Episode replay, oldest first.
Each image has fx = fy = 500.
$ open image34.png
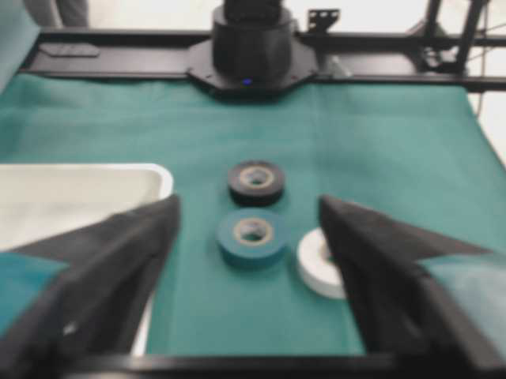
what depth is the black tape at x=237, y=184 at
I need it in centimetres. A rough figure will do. 57 cm
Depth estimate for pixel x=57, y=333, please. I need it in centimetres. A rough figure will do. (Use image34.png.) 9 cm
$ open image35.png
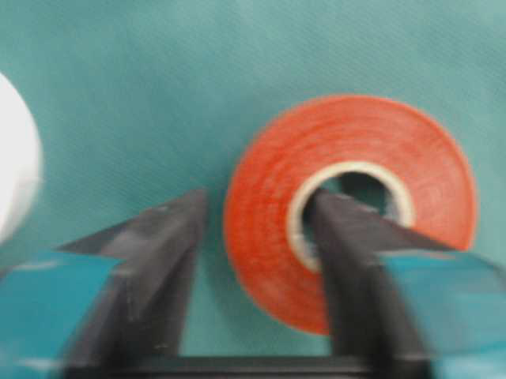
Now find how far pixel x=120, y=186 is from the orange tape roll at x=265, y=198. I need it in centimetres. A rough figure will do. 5 cm
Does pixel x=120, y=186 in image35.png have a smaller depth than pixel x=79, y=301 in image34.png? no
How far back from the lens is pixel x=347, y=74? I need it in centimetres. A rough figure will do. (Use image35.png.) 16 cm
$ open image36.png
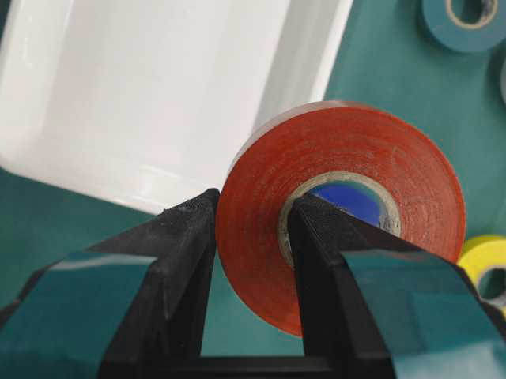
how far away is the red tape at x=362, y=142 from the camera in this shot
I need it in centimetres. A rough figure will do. 14 cm
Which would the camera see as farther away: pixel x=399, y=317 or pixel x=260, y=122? pixel x=260, y=122
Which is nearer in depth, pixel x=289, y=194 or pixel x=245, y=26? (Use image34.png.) pixel x=289, y=194
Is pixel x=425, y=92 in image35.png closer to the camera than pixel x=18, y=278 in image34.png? no
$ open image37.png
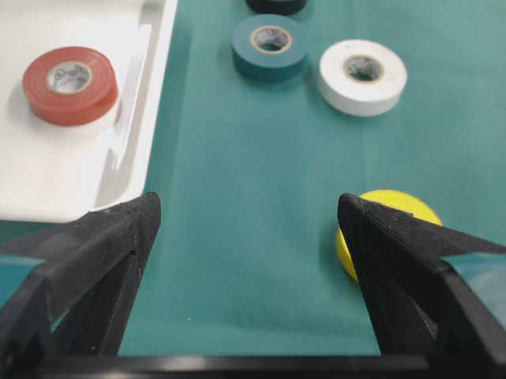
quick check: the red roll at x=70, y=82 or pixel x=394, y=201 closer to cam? pixel x=394, y=201
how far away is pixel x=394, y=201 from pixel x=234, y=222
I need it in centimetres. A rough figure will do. 12 cm
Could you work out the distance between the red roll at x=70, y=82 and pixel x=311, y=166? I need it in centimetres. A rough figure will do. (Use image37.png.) 22 cm
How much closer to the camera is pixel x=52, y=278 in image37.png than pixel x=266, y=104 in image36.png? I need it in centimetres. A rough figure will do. 29 cm
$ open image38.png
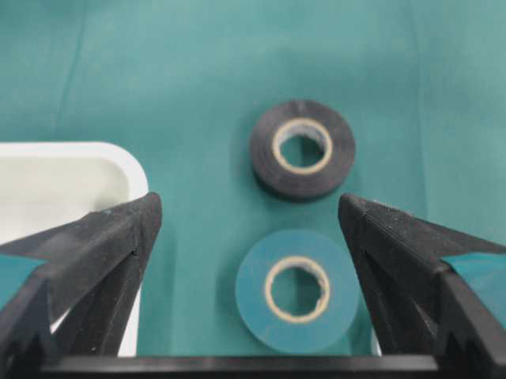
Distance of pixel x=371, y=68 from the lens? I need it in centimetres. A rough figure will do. 36 cm
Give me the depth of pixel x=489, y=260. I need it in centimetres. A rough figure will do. 10 cm
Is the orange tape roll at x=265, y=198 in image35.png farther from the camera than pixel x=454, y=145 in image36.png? no
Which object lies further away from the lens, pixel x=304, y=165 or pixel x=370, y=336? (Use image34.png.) pixel x=304, y=165
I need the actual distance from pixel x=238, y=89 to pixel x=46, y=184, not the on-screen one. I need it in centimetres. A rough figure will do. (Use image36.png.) 17 cm
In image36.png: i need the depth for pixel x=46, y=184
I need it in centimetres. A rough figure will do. 39 cm
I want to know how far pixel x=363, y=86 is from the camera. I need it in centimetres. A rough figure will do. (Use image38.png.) 35 cm
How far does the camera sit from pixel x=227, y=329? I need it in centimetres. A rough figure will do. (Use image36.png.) 41 cm
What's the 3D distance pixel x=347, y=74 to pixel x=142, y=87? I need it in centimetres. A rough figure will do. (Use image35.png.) 6 cm
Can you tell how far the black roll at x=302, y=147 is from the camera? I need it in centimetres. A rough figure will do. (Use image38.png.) 34 cm
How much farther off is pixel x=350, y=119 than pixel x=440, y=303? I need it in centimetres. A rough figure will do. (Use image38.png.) 25 cm
